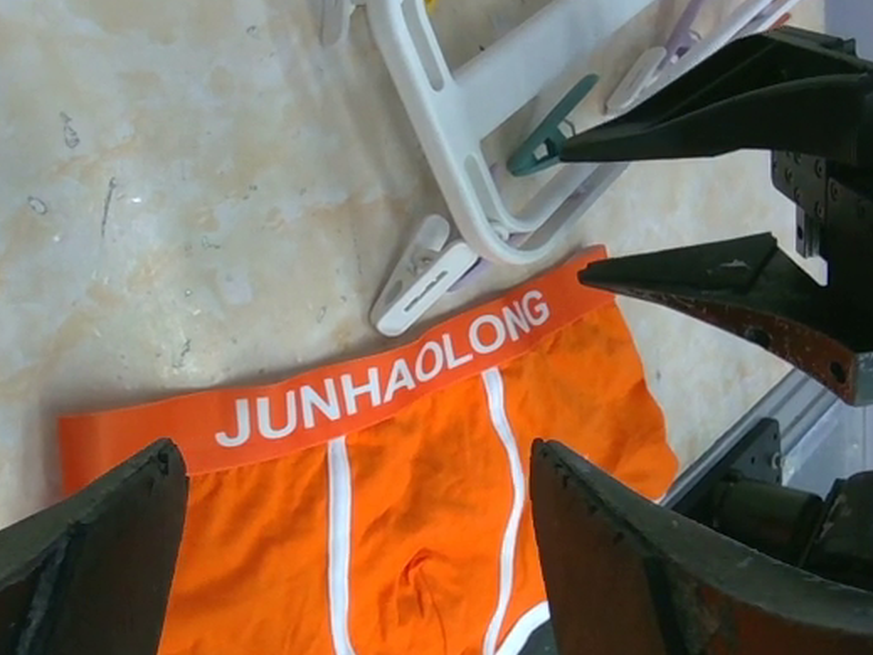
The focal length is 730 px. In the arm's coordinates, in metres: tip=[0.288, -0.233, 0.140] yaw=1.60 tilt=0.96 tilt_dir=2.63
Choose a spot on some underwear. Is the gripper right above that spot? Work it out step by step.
Underwear: at (423, 517)
Where the gripper would land: (134, 393)
Gap right in the image ≈ 0.123 m
Gap up in the image ≈ -0.062 m
Image right, in the arm's axes = (cos(yaw), sin(yaw)) = (cos(1.60), sin(1.60)) = (-0.029, 1.000)
Image up, in the arm's axes = (-sin(yaw), cos(yaw)) = (-1.000, -0.029)
Move = gap right × image right + gap up × image up = 0.123 × (-0.029, 1.000) + (-0.062) × (-1.000, -0.029) = (0.058, 0.125) m
Goal = tip + move = (0.288, -0.233) + (0.058, 0.125) = (0.346, -0.108) m
Length of the move = √(0.058² + 0.125²) = 0.138 m
Lined up (within 0.02 m)? 0.138 ≥ 0.02, so no
